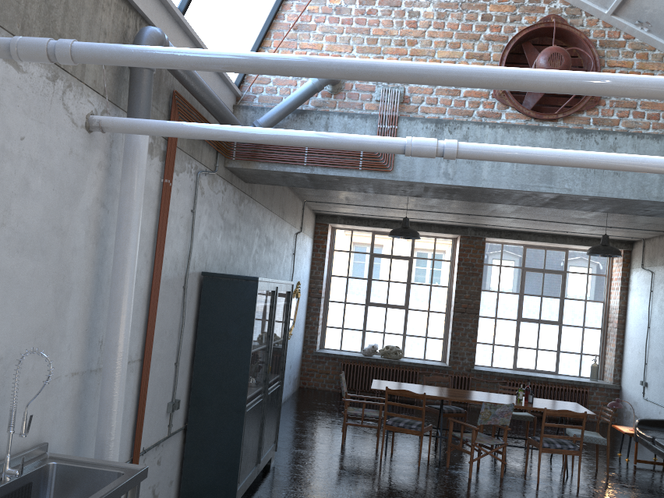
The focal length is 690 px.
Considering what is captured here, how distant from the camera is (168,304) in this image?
5887 mm

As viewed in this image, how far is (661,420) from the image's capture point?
10798 mm

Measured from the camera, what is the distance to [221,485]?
6.53m

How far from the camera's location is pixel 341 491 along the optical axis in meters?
7.74

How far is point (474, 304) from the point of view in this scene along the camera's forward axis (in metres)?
15.2

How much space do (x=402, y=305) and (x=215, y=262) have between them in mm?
9308

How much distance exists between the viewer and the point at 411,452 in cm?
1006

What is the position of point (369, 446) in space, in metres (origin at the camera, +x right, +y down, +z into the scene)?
(0.56, 2.91, 10.19)

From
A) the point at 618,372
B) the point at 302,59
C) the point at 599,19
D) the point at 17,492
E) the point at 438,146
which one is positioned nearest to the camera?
the point at 302,59

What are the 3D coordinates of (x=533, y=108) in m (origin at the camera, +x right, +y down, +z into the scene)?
(2.13, -1.48, 7.39)

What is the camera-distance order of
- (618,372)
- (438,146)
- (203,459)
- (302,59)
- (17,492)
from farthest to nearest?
1. (618,372)
2. (203,459)
3. (438,146)
4. (17,492)
5. (302,59)

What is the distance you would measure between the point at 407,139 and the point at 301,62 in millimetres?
1351

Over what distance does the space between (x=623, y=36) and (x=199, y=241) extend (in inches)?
187

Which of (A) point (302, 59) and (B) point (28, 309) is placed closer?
(A) point (302, 59)

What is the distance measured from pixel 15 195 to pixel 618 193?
5.63m

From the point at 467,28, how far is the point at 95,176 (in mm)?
4542

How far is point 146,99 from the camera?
4.34m

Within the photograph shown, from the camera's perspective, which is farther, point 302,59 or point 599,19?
point 599,19

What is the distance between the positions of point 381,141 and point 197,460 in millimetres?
4051

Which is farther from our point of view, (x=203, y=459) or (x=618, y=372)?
(x=618, y=372)

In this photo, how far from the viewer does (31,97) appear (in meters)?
3.46

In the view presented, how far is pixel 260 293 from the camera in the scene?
698 cm

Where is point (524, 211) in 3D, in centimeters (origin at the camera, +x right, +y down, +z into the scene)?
(329, -64, 1194)
